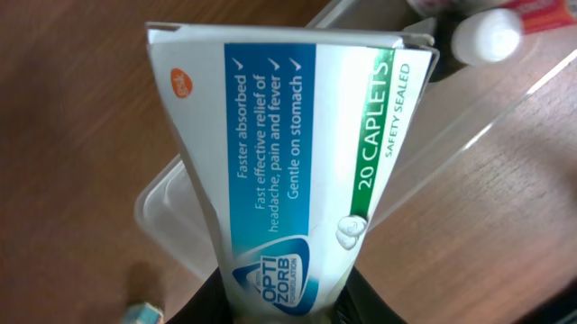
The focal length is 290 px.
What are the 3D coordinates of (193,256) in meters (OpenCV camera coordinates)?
(-0.107, 0.104, 0.323)

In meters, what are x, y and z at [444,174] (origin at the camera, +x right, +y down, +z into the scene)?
(0.167, 0.012, 0.313)

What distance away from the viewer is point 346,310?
0.215 feet

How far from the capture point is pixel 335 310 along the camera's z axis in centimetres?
7.2

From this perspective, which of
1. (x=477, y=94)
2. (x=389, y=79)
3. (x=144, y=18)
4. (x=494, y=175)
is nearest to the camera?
(x=389, y=79)

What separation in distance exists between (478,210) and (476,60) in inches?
8.36

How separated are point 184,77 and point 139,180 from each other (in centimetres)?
28.5

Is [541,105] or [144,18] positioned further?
[541,105]

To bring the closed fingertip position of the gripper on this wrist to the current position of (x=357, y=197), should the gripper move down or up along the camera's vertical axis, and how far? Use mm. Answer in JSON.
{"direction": "up", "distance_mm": 27}

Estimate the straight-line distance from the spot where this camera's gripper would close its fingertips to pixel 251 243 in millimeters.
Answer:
39

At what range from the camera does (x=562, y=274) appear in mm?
352

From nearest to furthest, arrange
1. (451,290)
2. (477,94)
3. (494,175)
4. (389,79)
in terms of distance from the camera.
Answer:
(389,79), (477,94), (494,175), (451,290)

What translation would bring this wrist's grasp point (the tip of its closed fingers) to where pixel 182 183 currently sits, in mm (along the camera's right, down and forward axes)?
(-110, -12, 207)

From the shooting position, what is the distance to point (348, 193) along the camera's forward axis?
0.193 feet

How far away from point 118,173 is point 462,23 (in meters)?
0.320

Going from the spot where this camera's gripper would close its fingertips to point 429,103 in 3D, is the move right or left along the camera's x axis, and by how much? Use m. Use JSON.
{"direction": "right", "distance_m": 0.142}

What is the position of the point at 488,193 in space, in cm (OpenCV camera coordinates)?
(21.9, 3.4, 32.1)

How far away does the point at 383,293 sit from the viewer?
349mm

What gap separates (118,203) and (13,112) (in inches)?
5.06

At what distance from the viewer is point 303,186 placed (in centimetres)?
5.7

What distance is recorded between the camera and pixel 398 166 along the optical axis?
0.308 metres

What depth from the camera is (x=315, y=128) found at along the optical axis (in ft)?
0.176

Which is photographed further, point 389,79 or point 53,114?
point 53,114

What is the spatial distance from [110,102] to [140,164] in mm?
66

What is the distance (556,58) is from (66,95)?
0.480 metres

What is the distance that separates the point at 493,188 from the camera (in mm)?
320

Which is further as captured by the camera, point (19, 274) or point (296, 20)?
point (19, 274)
